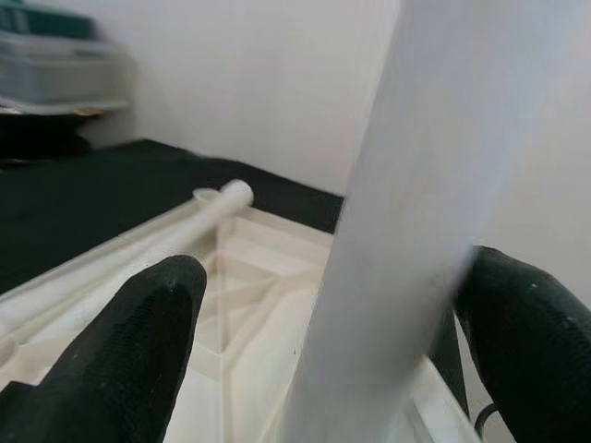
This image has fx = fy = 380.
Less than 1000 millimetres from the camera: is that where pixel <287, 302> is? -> Yes
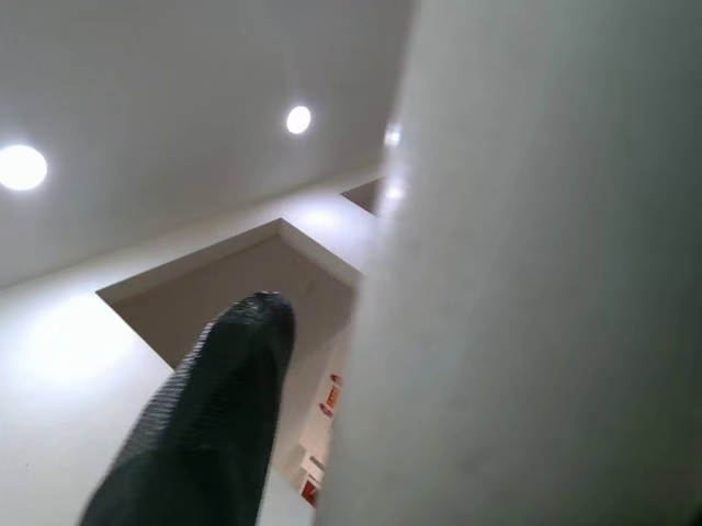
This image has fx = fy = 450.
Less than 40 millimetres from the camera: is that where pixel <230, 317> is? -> No
